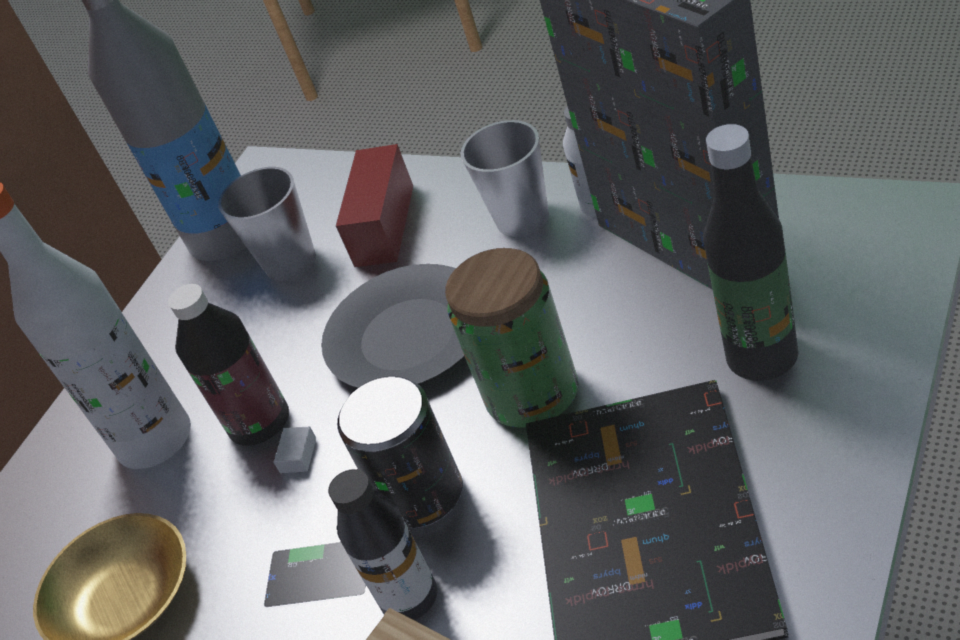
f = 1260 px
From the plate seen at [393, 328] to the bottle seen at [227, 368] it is 182 mm.
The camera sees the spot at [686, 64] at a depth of 944 mm.
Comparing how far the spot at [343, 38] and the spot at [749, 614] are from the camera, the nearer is the spot at [749, 614].
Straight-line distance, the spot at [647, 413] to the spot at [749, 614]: 205 mm.
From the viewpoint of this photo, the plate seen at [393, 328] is 1197 mm away.
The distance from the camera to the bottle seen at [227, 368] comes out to 1077 mm.
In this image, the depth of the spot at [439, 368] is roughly 1126 mm.
